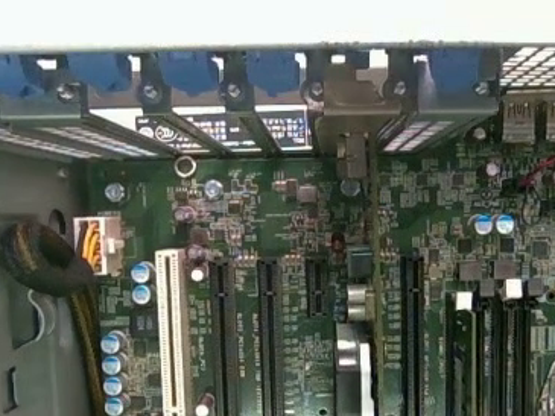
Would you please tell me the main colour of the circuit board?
Green
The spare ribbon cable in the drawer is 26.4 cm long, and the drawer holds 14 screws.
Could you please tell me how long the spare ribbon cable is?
26.4 cm
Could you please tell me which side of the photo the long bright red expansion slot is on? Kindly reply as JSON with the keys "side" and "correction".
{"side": "left", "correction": "The long, light-coloured expansion slot is off-white, not bright red."}
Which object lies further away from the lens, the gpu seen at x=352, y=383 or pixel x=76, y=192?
pixel x=76, y=192
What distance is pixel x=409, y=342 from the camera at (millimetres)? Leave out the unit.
253
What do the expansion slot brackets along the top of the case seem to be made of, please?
Metal
